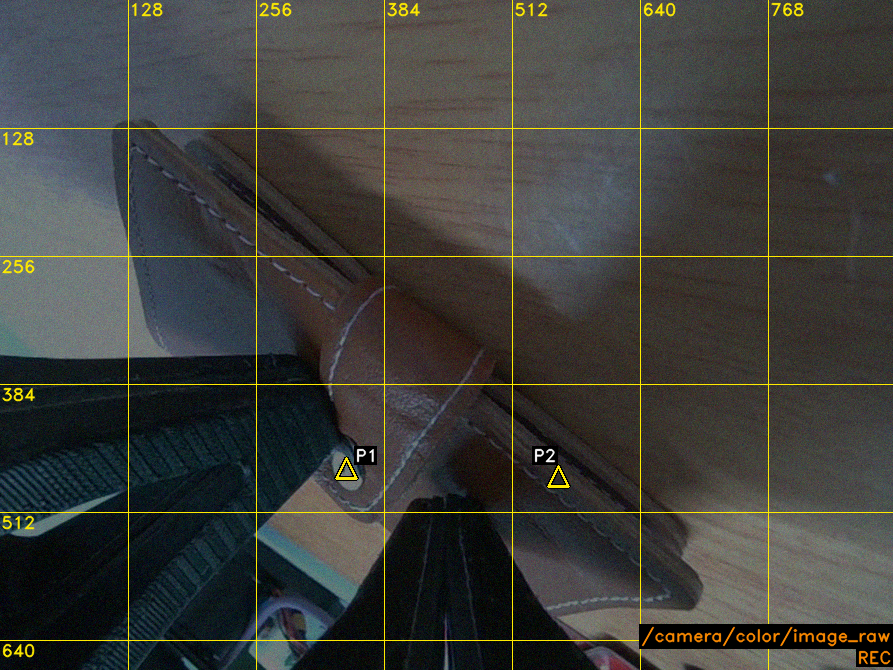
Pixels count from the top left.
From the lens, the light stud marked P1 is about 9.1 centimeters away.
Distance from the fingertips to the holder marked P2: 3.0 centimeters.
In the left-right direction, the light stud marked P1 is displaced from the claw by 1.7 centimeters to the left.
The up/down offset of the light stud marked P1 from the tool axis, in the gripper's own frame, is 1.2 centimeters up.
